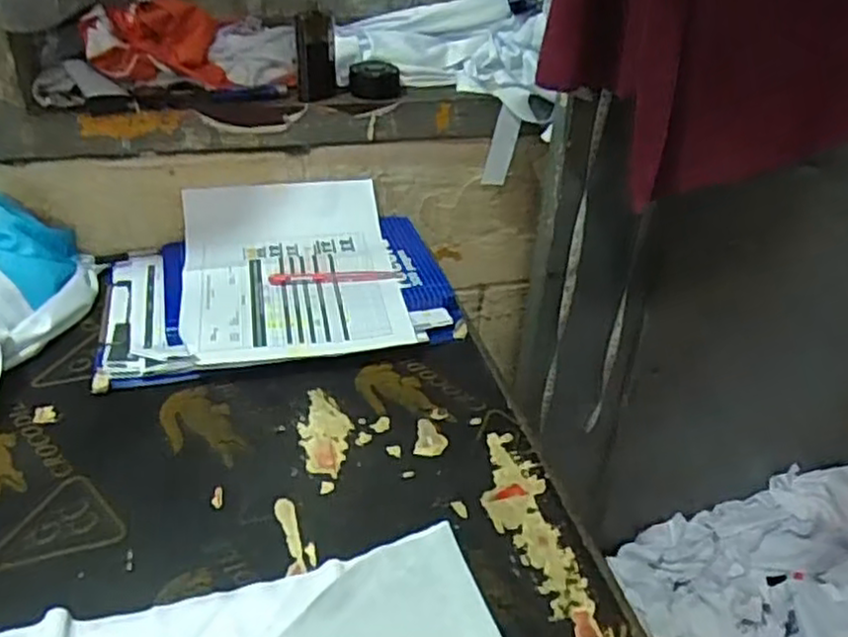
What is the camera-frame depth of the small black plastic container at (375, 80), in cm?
80.3
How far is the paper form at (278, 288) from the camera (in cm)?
75.0
